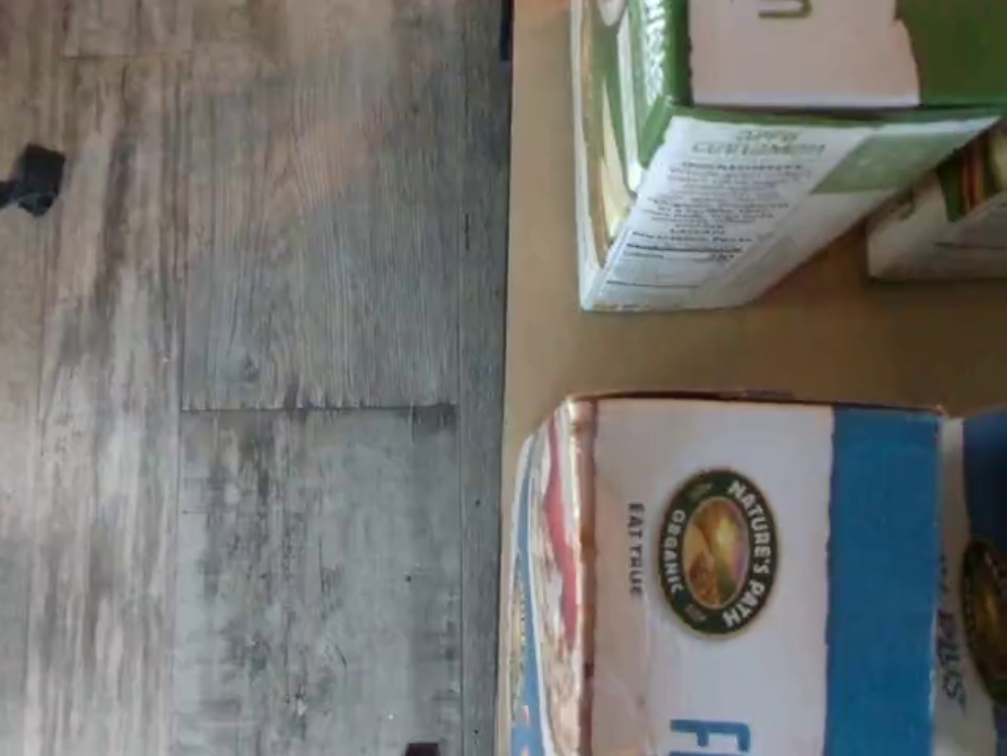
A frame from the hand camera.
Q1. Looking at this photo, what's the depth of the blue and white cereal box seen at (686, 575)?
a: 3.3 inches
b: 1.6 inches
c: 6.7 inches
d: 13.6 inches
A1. c

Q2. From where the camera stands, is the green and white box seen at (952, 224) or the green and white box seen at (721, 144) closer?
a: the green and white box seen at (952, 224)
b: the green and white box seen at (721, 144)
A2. b

